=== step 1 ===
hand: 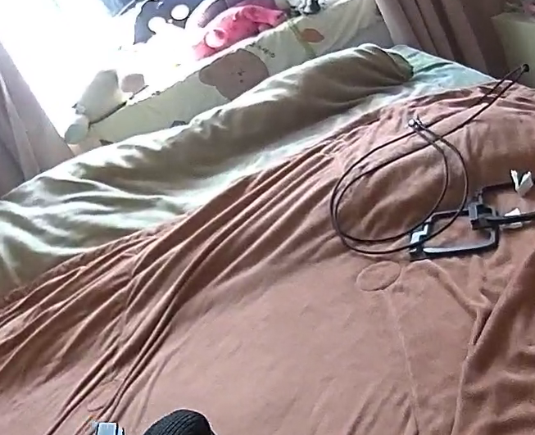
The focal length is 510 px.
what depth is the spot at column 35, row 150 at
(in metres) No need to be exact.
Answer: 1.6 m
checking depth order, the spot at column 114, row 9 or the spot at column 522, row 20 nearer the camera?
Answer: the spot at column 522, row 20
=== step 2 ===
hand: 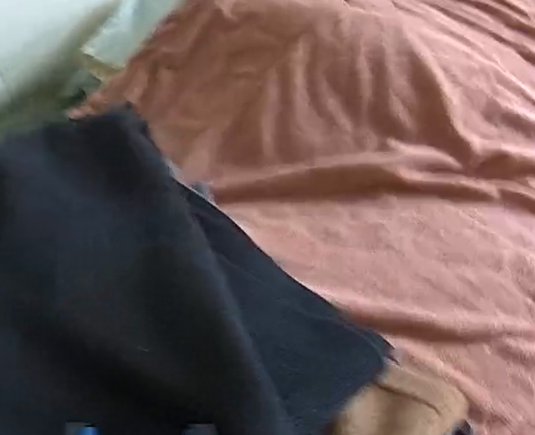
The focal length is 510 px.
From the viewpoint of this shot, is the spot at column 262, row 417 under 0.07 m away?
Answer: no
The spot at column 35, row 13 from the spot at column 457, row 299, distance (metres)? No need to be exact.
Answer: 0.6 m
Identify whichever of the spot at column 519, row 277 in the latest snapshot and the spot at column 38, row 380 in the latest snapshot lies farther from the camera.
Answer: the spot at column 519, row 277 in the latest snapshot
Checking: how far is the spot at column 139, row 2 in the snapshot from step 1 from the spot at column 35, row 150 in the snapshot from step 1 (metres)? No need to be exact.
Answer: 0.7 m
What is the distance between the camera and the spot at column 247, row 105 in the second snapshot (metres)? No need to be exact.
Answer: 0.4 m
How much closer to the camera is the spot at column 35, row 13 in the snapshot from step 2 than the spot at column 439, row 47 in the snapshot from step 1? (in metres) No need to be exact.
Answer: 0.9 m
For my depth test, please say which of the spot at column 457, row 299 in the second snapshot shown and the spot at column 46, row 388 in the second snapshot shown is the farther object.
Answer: the spot at column 457, row 299 in the second snapshot shown
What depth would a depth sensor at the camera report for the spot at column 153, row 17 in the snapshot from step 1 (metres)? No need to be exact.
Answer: 1.9 m
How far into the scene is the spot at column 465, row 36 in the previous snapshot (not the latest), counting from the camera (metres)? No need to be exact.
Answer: 1.5 m
